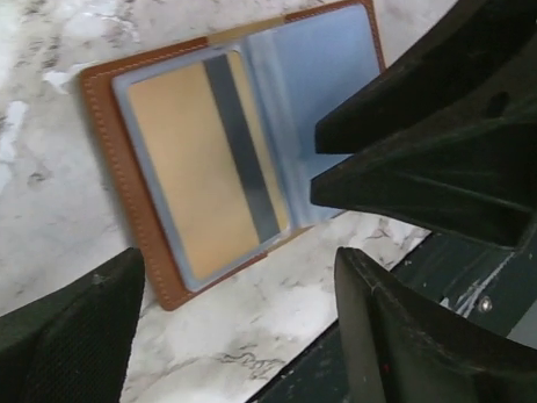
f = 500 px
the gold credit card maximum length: 8.7 centimetres
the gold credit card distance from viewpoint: 20.6 centimetres
